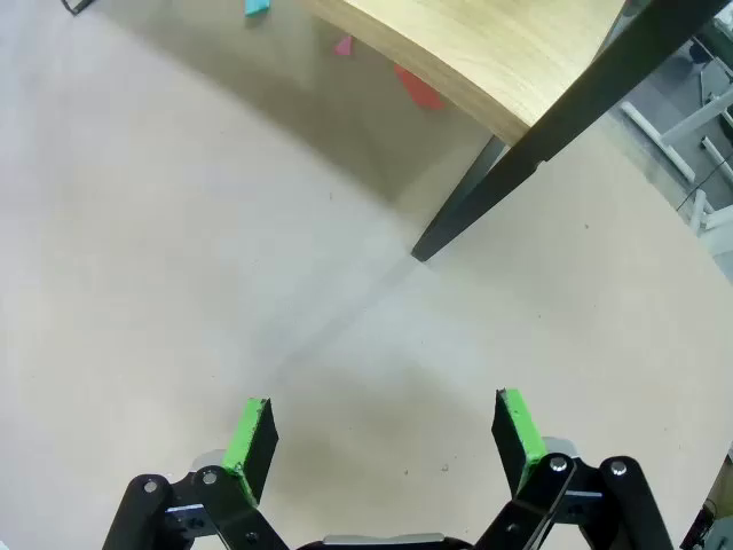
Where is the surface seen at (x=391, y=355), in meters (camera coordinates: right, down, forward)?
(0.015, 0.043, 0.255)

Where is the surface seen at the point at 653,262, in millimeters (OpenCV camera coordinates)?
(246, -20, 294)

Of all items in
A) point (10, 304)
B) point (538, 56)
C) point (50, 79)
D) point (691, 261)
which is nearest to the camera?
point (538, 56)

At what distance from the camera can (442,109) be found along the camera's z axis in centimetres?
28.9

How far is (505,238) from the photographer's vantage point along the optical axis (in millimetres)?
278

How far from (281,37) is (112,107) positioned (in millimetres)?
145

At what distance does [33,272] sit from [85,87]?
15.6cm

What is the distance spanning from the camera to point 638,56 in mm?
63

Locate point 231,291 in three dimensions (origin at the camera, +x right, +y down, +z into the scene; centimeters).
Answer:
(-8.4, 0.3, 24.9)

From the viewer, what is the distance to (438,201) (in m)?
0.275

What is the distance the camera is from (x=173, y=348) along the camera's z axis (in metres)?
0.239

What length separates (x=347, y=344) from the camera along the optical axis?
25.3cm

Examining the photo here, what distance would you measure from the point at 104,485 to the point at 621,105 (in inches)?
74.87

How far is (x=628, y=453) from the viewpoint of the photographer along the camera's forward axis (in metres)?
0.266

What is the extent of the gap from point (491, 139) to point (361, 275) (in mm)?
146

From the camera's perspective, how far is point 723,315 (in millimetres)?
301

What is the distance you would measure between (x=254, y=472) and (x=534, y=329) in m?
0.223

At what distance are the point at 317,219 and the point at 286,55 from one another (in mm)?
140

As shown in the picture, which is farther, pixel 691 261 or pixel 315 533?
pixel 691 261

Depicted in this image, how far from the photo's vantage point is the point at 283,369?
0.807ft

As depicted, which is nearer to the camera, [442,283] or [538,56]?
[538,56]

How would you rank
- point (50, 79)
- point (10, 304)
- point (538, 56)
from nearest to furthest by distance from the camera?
point (538, 56)
point (10, 304)
point (50, 79)

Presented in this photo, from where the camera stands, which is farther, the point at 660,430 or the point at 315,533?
the point at 660,430
